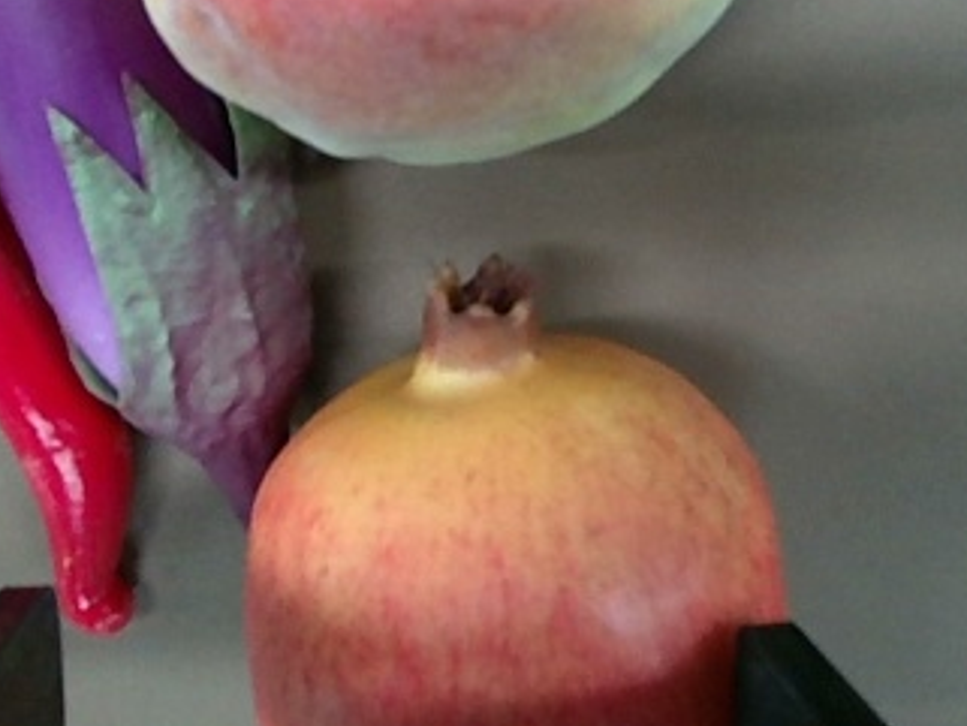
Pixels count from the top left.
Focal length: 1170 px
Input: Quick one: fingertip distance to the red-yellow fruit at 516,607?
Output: Around 3.6 centimetres.
